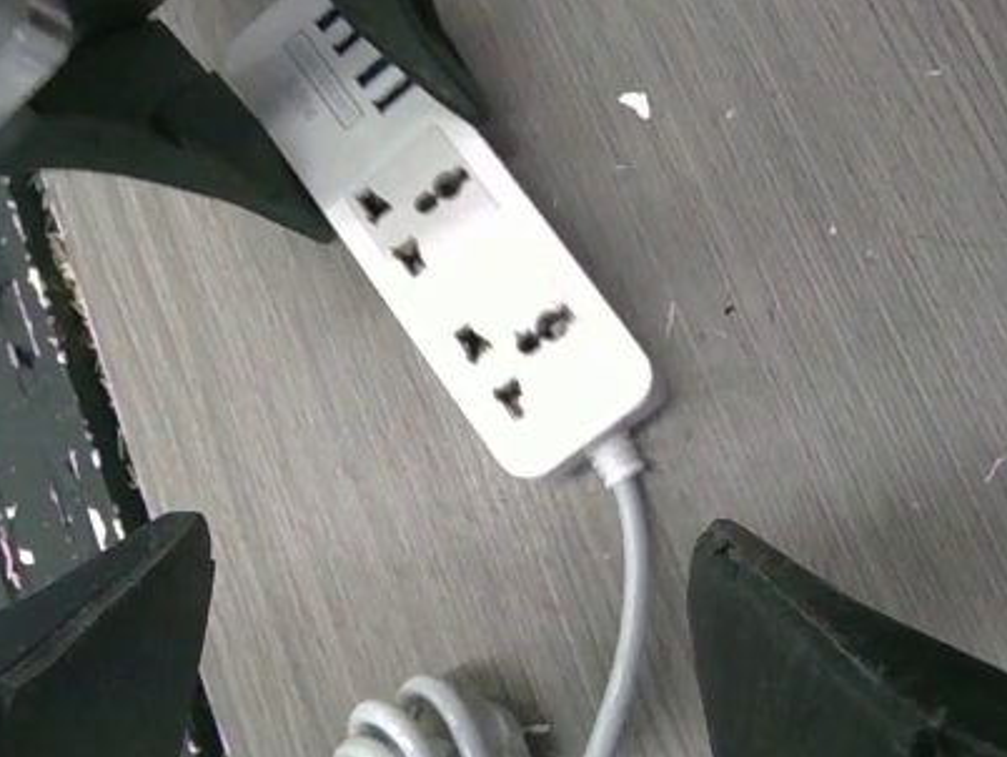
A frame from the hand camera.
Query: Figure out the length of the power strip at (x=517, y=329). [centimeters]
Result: 16.0 centimeters.
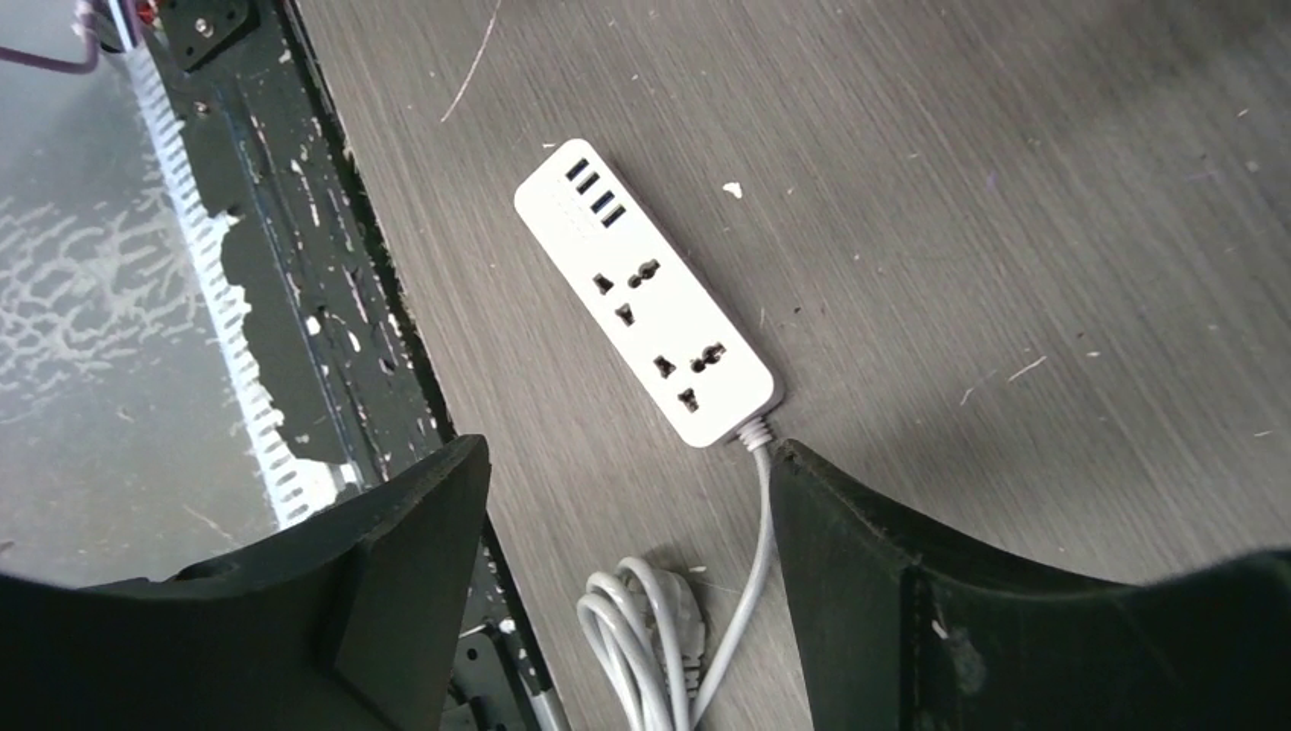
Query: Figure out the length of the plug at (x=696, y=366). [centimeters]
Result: 15.8 centimeters.
